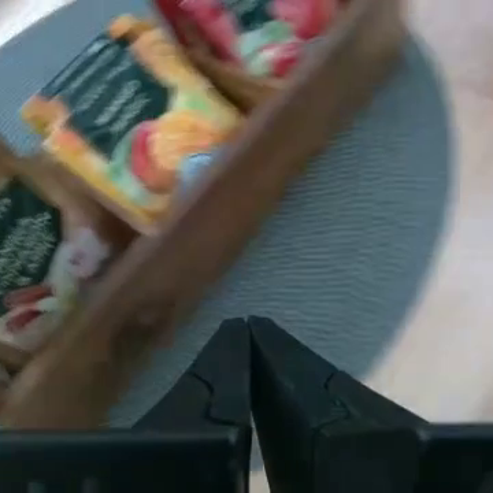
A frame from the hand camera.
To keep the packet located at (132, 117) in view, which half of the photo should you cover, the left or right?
right
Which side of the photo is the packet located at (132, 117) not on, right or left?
right
